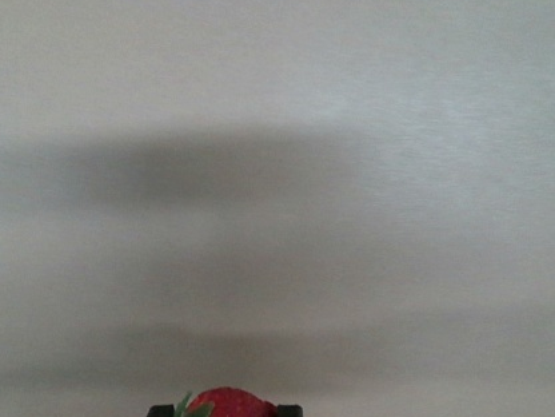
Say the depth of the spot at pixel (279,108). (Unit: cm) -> 21.4 cm.
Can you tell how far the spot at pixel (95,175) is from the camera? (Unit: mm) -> About 220 mm from the camera.
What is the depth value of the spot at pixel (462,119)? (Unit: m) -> 0.211 m, roughly.
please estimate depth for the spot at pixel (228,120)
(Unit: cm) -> The depth is 21.5 cm.
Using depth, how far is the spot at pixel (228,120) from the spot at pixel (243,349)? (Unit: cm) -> About 9.9 cm apart.
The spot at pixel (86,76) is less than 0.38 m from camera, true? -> yes
